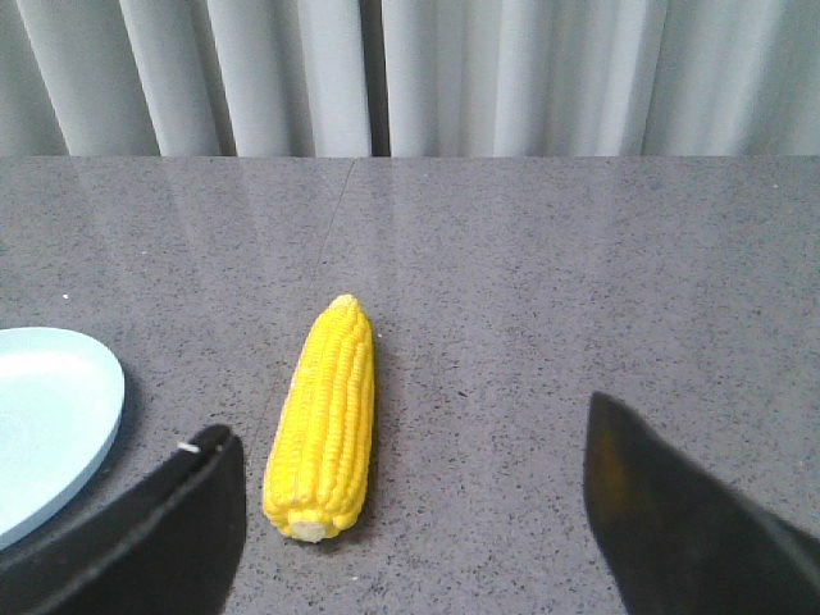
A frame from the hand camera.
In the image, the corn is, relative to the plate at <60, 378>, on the right.
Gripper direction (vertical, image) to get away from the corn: up.
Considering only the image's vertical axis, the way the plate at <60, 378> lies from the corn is up.
